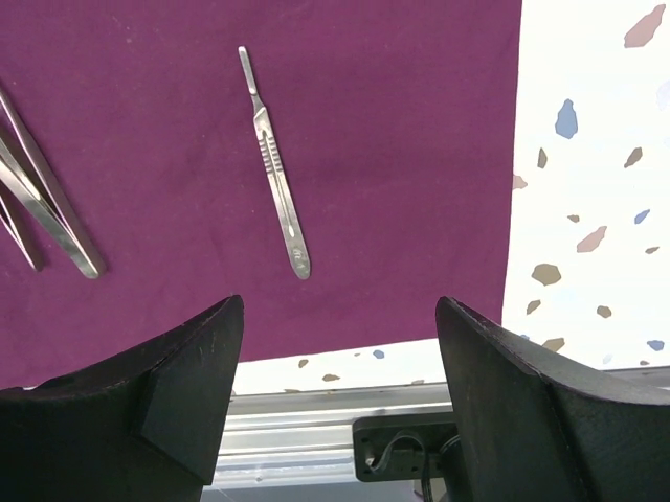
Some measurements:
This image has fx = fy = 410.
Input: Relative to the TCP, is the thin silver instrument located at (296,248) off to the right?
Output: no
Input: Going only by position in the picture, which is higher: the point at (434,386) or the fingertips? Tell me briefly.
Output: In the picture, the fingertips appear higher than the point at (434,386).
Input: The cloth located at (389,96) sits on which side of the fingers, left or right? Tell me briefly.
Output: Should be right.
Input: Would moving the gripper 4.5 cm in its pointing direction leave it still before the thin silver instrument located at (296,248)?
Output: yes
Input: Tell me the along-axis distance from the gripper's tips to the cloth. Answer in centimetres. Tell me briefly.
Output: Something like 12.2 cm.
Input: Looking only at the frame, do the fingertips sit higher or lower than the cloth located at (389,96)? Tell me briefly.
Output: The fingertips are lower in the frame.
